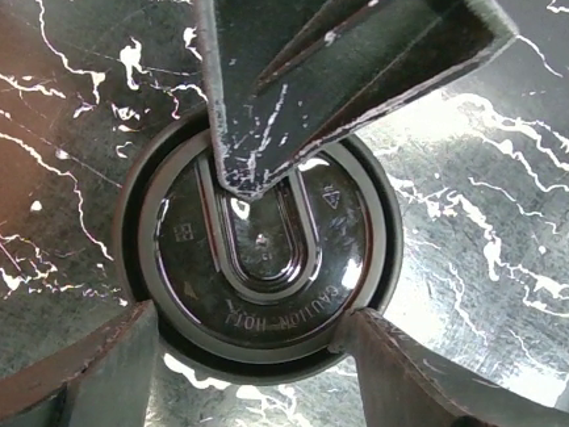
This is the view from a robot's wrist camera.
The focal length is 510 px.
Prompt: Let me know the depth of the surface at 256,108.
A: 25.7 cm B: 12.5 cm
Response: B

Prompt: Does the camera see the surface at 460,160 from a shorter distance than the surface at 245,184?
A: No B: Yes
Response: A

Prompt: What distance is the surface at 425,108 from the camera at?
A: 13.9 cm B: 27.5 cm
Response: B

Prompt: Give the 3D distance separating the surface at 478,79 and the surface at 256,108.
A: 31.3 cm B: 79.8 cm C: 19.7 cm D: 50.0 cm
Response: C

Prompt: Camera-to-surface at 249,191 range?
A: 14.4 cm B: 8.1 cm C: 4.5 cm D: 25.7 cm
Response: A

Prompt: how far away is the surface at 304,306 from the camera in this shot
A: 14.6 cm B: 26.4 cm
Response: A

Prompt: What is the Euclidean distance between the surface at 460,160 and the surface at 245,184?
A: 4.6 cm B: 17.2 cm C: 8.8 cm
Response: B

